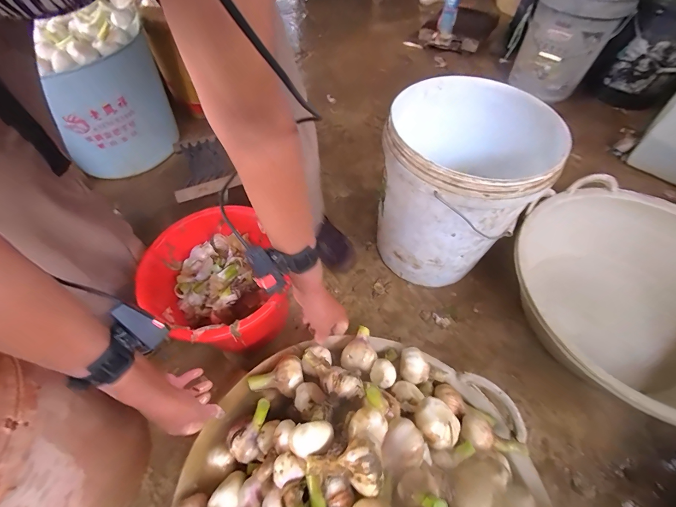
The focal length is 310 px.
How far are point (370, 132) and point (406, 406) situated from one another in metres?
1.046

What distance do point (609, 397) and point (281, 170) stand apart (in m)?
0.799

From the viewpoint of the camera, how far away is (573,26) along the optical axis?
1097 mm

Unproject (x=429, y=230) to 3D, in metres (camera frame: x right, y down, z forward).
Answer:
(0.184, -0.046, 0.623)

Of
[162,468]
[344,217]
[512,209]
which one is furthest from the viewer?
[344,217]

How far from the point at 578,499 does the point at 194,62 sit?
882 millimetres

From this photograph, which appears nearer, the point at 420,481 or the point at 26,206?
the point at 420,481

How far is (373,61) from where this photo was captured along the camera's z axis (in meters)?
1.681

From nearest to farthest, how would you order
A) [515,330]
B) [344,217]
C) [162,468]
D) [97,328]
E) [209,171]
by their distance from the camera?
[97,328] < [162,468] < [515,330] < [209,171] < [344,217]

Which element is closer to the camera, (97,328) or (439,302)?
(97,328)

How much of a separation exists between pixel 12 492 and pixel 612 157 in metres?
1.657

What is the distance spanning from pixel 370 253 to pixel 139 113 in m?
0.798

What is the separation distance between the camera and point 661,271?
0.722m

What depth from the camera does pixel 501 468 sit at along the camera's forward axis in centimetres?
39.8

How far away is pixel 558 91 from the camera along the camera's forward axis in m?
1.313

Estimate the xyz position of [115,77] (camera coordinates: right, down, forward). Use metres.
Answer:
(-0.603, -0.478, 0.844)

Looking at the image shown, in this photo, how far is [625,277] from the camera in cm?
76.6

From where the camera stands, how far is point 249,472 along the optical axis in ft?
1.455

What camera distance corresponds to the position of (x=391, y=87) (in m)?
1.429

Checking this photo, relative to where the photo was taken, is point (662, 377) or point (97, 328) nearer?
point (97, 328)

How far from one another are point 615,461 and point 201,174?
1.103m

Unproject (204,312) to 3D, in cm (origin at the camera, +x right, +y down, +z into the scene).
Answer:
(-27.5, 12.1, 63.7)

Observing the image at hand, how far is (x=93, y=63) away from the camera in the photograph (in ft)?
2.612
